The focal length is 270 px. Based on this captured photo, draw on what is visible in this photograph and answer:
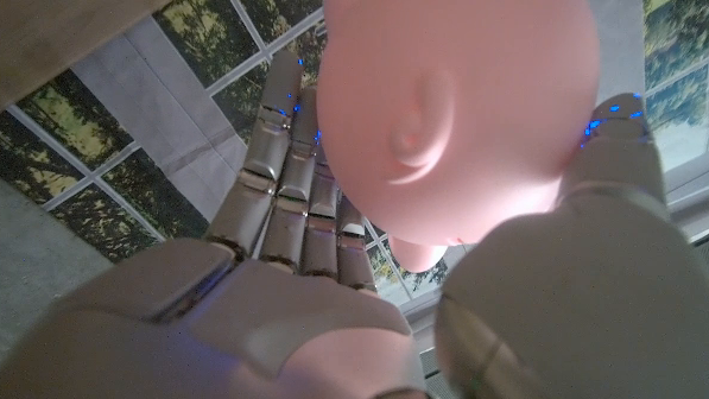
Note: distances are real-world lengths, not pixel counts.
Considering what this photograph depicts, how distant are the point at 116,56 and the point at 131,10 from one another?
100 millimetres

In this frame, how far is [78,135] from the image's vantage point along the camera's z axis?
47.8cm

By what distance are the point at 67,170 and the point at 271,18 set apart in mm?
438

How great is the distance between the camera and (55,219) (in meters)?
0.52

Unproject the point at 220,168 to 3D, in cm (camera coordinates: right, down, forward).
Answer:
(-24.7, -5.2, 50.7)

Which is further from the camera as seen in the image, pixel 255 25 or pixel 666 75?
pixel 666 75

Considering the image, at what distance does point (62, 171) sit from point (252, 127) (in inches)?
13.46

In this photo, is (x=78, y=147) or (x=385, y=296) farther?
(x=385, y=296)

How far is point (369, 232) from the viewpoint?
1.942ft

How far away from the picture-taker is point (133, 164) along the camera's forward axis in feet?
1.63

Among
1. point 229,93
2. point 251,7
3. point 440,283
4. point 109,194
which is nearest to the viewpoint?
point 251,7

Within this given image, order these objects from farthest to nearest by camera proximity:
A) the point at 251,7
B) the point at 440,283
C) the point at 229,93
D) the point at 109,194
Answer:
1. the point at 440,283
2. the point at 109,194
3. the point at 229,93
4. the point at 251,7

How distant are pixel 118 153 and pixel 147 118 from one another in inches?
3.58

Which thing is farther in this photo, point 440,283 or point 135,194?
point 440,283

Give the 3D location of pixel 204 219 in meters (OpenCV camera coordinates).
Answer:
(-0.299, 0.038, 0.548)

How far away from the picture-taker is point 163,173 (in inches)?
19.85

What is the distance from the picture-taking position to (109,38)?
0.40m

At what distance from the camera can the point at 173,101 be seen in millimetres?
458

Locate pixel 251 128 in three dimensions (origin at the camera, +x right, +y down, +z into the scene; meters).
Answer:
(-0.180, -0.113, 0.482)

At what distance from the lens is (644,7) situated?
449 mm

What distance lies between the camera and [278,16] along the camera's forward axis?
1.388 feet

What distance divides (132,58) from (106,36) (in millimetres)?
45
